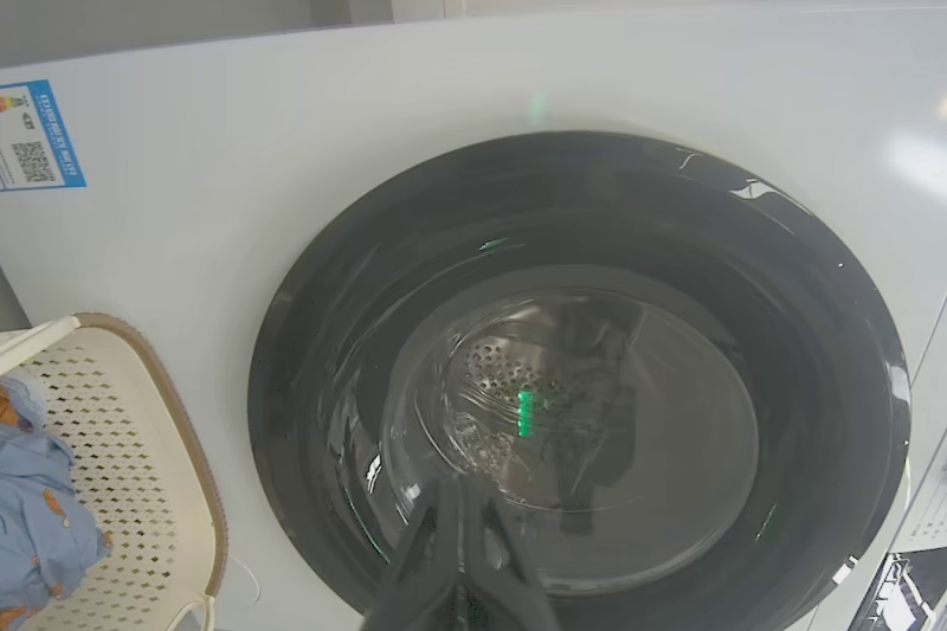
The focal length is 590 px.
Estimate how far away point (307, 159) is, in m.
0.36
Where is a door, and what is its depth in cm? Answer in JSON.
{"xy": [309, 368], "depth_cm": 41.2}
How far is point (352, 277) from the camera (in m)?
0.37
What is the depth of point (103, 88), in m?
0.35
